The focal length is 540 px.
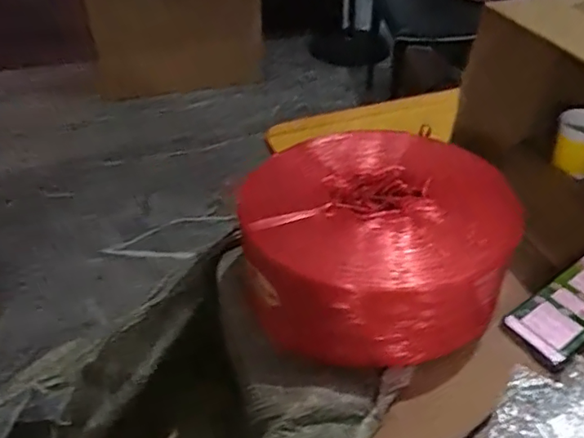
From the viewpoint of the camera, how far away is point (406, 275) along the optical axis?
0.488m

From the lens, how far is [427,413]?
661mm

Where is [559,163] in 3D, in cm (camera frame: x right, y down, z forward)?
(39.5, -8.3, 77.9)

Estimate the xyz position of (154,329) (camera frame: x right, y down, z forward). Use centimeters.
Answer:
(-16.4, 13.3, 65.9)

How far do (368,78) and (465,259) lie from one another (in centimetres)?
191.6

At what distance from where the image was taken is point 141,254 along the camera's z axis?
171.3cm

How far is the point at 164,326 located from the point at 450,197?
1.209 feet

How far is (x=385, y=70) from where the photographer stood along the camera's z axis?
2324 millimetres

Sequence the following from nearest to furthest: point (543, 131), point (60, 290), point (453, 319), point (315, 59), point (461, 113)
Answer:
point (453, 319), point (461, 113), point (543, 131), point (60, 290), point (315, 59)

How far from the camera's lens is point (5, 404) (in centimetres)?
56.7

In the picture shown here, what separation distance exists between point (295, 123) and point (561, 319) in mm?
521

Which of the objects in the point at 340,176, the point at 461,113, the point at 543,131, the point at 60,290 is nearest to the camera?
the point at 340,176

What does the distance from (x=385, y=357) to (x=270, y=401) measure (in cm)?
12.2

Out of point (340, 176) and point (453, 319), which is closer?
point (453, 319)

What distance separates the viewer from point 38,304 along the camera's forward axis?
162.9cm

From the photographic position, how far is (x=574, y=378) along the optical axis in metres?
0.514

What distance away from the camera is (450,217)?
542 millimetres

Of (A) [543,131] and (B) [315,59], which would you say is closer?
(A) [543,131]

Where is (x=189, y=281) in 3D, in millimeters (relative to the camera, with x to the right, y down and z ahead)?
(-126, 77, 675)

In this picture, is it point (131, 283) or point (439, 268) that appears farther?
point (131, 283)

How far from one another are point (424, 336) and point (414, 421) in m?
0.185

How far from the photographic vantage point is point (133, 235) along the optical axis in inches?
65.80

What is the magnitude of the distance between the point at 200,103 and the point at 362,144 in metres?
1.528
